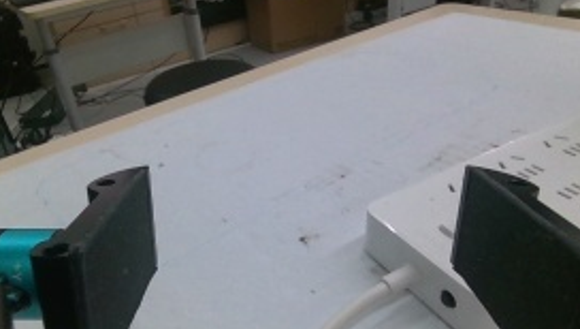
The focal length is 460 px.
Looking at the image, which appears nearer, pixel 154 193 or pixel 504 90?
pixel 154 193

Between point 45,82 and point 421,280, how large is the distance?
8.517ft

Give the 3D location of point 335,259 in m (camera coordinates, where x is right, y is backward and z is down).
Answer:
(0.026, -0.270, 0.056)

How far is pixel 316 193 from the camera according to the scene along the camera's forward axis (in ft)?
1.079

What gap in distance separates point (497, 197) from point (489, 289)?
20 mm

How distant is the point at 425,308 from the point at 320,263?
63 mm

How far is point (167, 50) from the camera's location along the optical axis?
6.244 feet

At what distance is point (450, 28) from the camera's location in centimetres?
62.7

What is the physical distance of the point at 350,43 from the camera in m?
0.641

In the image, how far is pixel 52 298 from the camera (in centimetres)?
6.8

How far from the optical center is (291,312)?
237 millimetres

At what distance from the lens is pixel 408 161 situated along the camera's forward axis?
35.7 cm

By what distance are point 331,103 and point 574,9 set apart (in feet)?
6.507

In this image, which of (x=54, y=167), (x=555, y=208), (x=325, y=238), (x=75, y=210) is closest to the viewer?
(x=555, y=208)

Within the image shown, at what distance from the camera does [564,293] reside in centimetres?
7.6

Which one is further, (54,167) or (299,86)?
(299,86)

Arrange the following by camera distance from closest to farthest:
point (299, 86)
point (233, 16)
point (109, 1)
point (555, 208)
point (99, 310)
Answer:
point (99, 310), point (555, 208), point (299, 86), point (109, 1), point (233, 16)

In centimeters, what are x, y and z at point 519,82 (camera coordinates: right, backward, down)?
(22.1, -46.6, -7.9)

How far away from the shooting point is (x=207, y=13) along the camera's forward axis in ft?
8.557

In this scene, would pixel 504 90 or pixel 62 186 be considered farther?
pixel 504 90

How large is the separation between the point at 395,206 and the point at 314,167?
0.108 meters

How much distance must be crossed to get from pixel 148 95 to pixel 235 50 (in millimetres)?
1633

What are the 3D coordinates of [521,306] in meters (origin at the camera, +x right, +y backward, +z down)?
(0.043, -0.087, 0.027)
